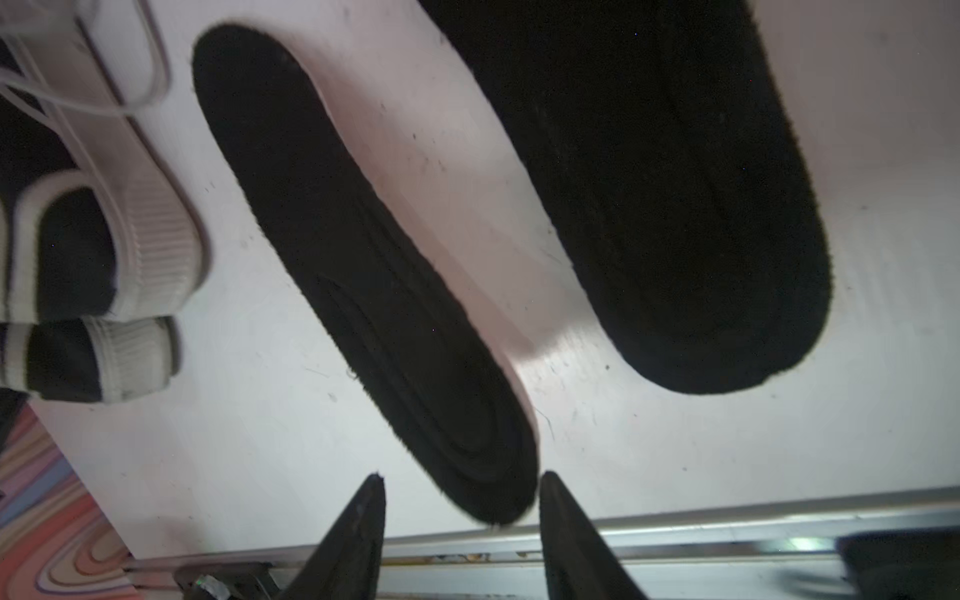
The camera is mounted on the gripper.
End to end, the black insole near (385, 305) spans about 26.1 centimeters.
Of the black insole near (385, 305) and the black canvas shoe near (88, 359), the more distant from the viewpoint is the black canvas shoe.
